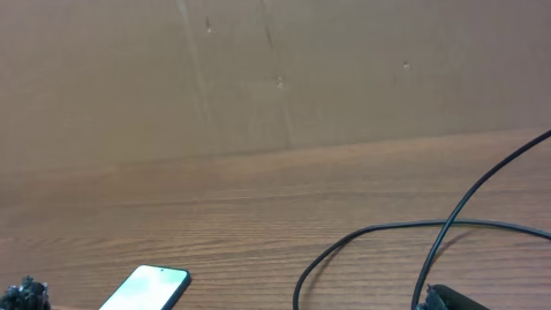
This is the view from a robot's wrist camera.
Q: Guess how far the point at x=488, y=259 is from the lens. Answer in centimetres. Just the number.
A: 35.1
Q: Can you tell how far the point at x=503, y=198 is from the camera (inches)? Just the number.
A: 16.8
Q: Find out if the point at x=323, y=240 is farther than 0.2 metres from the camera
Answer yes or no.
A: Yes
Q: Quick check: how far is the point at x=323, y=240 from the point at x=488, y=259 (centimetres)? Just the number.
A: 15.5
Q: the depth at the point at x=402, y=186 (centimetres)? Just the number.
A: 49.0
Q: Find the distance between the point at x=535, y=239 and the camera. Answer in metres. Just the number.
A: 0.364
